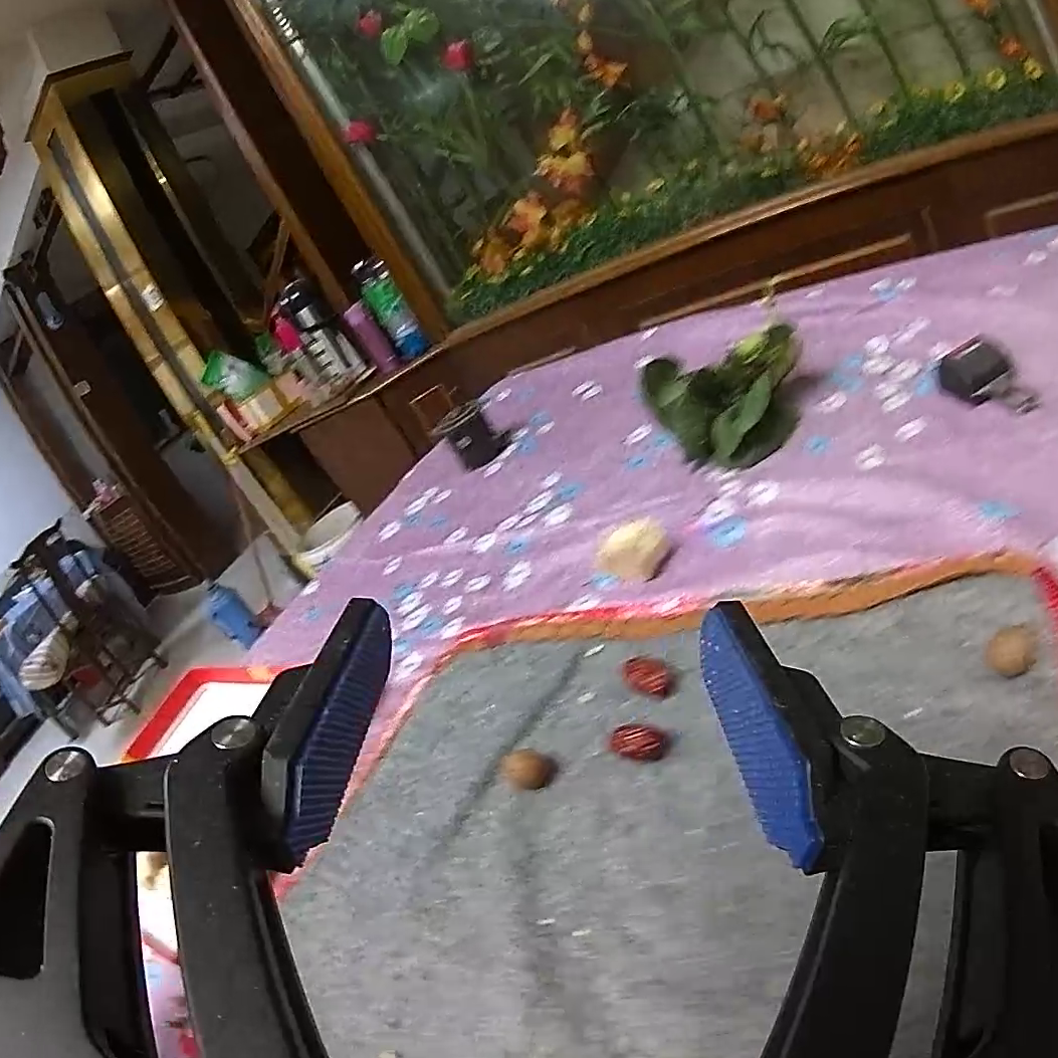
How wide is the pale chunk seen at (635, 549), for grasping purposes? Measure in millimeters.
Roughly 42 millimeters.

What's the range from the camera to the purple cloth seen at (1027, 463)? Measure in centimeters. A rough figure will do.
I'd say 28 centimeters.

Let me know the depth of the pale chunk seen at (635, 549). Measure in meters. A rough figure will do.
It's about 0.39 meters away.

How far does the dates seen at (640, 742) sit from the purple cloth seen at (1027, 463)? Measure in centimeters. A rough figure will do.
Best guess: 27 centimeters.

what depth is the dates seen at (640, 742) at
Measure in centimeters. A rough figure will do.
Maybe 26 centimeters.

